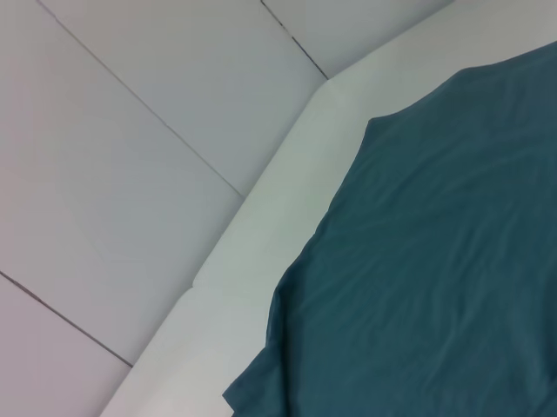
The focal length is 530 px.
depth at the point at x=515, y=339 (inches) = 14.2
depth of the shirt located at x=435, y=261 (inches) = 19.0
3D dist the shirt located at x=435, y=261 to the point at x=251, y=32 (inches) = 31.5
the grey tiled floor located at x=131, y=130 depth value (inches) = 37.5
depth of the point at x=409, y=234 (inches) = 21.3
